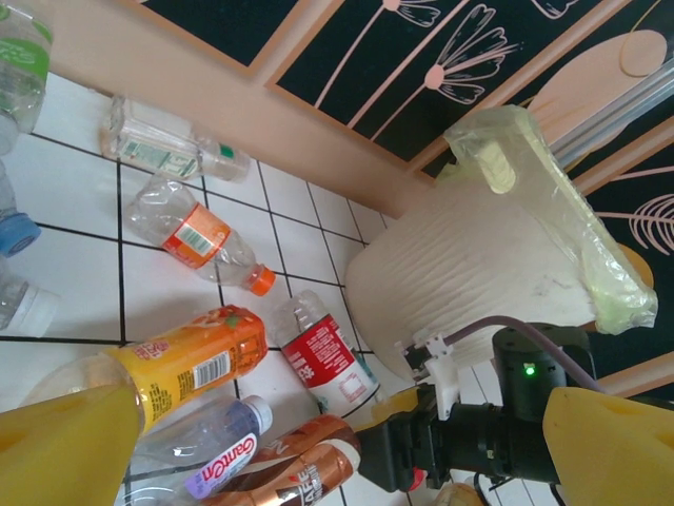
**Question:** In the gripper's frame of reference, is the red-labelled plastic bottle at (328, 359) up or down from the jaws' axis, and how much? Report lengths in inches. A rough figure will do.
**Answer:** 8 inches down

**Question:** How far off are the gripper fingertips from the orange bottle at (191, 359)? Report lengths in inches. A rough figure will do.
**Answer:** ~9 inches

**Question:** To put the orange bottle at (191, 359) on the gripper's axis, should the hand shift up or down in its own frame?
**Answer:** Down

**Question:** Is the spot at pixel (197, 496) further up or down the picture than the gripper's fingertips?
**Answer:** Down

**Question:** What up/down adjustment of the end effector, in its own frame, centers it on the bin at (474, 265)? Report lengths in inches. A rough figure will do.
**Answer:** 6 inches down

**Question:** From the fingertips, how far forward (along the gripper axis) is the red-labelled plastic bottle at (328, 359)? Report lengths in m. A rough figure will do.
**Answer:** ~0.25 meters

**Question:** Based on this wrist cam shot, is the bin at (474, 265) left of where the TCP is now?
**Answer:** Nope

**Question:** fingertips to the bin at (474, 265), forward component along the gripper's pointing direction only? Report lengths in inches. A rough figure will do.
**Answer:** ~13 inches

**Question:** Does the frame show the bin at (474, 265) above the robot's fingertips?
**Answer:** Yep

